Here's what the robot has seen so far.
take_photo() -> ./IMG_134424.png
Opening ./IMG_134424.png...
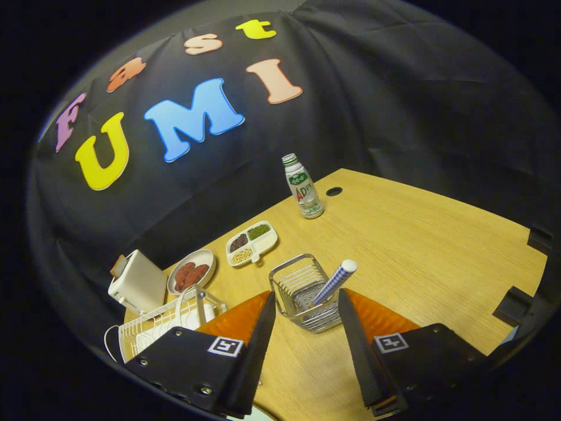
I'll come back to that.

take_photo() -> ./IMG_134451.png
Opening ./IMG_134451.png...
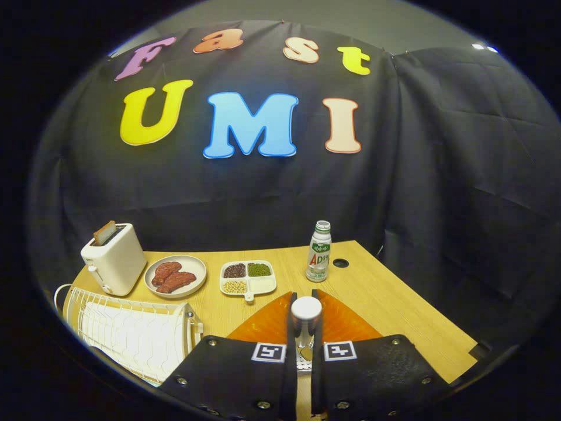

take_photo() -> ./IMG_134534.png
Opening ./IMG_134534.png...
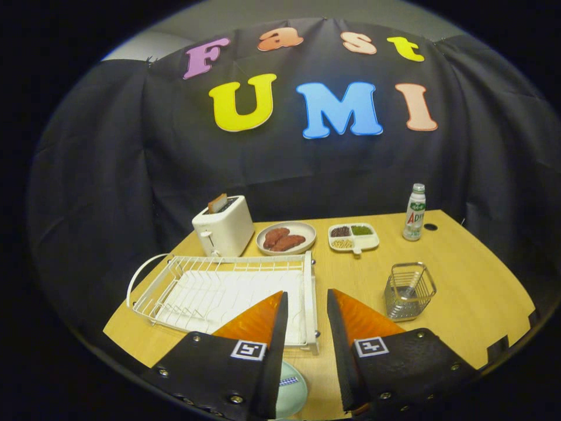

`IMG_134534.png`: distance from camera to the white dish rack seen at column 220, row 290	43.4 cm
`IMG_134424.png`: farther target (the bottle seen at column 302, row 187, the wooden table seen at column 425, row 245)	the bottle
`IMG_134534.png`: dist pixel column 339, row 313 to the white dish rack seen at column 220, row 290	42.1 cm
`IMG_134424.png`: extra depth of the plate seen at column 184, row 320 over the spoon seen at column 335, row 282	21.4 cm
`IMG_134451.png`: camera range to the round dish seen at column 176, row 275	48.3 cm
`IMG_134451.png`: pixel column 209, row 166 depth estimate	68.6 cm
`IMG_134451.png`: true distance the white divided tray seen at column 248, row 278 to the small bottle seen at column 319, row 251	21.6 cm
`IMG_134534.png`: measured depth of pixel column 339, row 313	9.6 cm
